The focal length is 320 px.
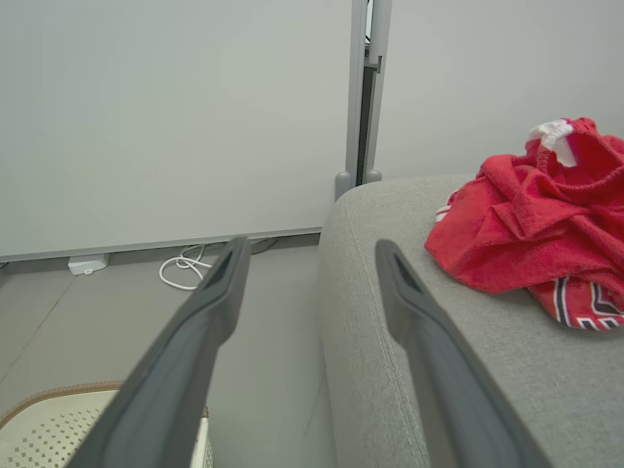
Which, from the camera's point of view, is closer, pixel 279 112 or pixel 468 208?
pixel 468 208

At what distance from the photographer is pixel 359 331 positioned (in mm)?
314

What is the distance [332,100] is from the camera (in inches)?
26.92

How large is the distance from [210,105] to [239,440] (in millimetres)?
631

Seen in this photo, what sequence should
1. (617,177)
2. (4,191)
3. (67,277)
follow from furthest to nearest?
(67,277) > (4,191) > (617,177)

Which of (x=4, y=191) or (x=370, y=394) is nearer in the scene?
(x=370, y=394)

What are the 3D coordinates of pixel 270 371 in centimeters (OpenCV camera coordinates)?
(-8.1, 26.8, 61.6)

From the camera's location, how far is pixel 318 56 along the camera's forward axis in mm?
630

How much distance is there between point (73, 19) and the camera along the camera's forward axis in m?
0.542

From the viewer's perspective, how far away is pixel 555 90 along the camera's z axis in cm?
70.8

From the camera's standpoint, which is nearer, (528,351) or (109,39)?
(528,351)

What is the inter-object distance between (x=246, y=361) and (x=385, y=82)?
64.8cm

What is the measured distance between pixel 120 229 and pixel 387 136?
70.0cm

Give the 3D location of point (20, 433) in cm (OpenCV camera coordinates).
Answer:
(-39.6, 27.2, 40.9)

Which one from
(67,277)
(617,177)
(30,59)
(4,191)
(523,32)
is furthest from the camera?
(67,277)

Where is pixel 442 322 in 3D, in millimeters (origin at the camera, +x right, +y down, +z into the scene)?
(31, 21, 74)

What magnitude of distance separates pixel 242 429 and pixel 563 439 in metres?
0.481

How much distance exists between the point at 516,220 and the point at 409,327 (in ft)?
0.738

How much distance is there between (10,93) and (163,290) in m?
0.513

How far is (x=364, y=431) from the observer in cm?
25.8

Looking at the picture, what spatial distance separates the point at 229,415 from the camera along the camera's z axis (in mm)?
548

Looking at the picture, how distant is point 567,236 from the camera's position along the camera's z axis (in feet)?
0.783

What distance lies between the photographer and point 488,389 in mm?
60
